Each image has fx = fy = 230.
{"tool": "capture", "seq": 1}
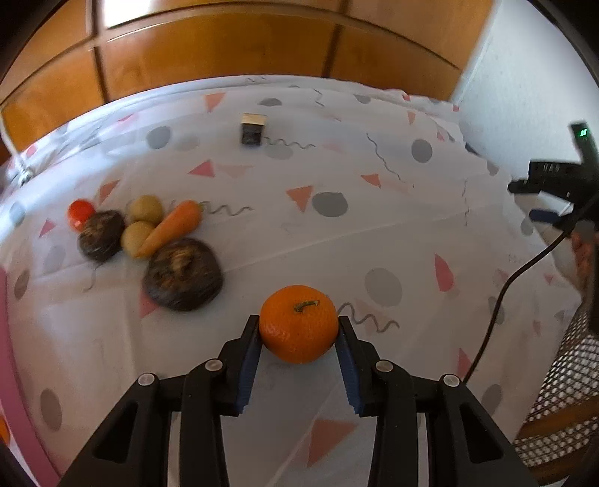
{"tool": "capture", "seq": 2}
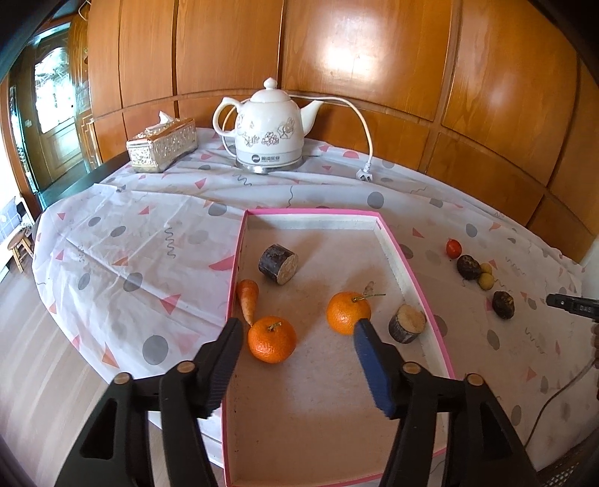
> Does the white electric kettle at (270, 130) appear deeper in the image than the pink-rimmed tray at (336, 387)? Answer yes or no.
Yes
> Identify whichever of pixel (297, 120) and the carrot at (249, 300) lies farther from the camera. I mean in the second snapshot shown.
Pixel (297, 120)
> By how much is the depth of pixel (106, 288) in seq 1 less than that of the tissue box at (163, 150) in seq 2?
32.1 centimeters
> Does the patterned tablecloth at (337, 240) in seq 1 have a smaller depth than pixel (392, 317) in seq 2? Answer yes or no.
Yes
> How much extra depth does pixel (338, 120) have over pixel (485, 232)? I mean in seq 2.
10.7 centimeters
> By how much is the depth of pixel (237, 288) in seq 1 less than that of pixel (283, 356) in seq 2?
3.0 centimeters
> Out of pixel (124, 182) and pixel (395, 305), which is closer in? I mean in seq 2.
Pixel (395, 305)
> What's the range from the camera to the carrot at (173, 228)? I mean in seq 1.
13.3 centimeters
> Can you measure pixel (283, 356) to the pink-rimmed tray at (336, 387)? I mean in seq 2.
5.6 centimeters
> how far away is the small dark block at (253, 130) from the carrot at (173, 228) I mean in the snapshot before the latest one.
13.0 centimeters
